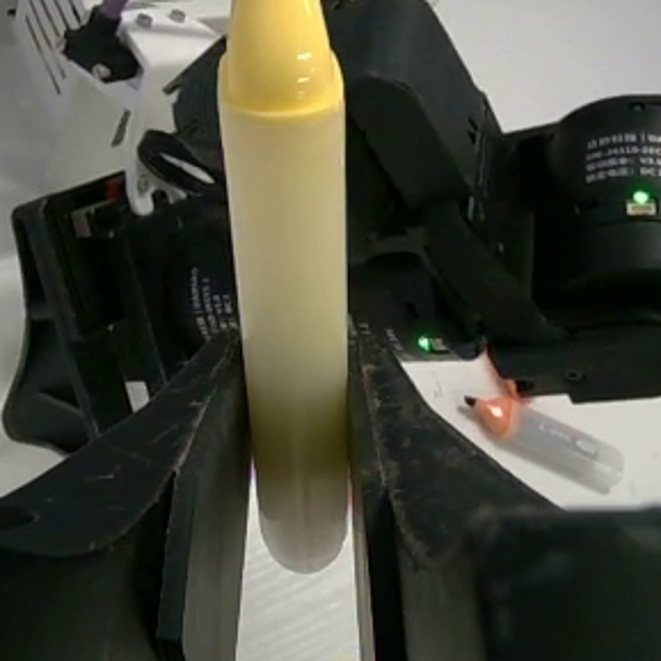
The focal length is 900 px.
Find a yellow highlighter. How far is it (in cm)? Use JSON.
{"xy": [280, 90], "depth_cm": 9.5}
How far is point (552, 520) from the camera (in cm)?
3.4
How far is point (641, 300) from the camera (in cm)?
23.0
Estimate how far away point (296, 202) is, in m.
0.10
